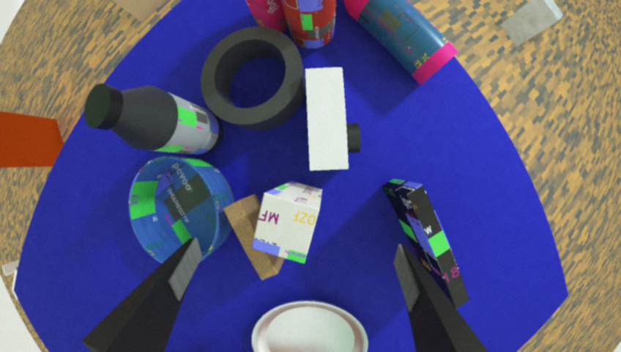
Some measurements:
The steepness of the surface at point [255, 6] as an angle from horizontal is 90°.
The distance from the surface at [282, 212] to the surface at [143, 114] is 122 mm.
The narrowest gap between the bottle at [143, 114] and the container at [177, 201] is 5 mm.
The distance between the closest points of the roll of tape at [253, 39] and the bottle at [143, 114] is 8 mm.
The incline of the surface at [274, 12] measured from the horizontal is 90°.
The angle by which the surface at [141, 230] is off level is 89°.
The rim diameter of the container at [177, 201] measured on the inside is 119 mm.
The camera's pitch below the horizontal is 86°.
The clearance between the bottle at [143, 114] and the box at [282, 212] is 96 mm.
